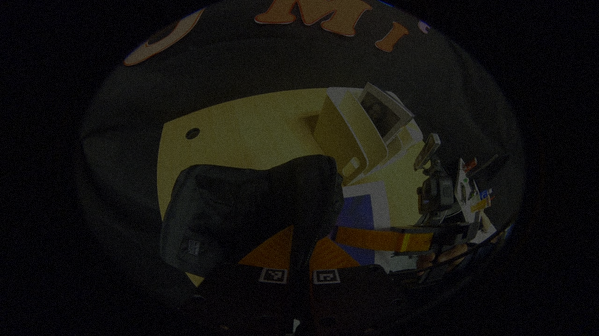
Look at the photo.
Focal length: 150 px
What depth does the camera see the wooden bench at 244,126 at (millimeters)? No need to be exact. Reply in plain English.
466 millimetres.
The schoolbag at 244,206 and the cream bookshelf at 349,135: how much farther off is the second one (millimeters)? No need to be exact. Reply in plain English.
Depth difference is 52 millimetres.
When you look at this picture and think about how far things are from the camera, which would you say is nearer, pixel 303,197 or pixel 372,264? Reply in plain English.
Pixel 372,264, by the look of it.
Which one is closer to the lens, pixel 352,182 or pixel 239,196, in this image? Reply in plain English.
The closer one is pixel 239,196.
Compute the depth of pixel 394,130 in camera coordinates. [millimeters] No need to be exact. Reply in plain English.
Somewhere near 333 millimetres.
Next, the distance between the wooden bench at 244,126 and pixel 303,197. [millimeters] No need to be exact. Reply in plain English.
About 428 millimetres.
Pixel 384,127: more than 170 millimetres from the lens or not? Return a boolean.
True
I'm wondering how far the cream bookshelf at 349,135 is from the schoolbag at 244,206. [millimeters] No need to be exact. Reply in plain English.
The distance is about 289 millimetres.
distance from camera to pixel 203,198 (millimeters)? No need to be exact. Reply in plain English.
Pixel 203,198 sits about 263 millimetres away.
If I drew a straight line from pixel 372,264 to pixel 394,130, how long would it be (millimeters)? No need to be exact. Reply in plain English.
392 millimetres
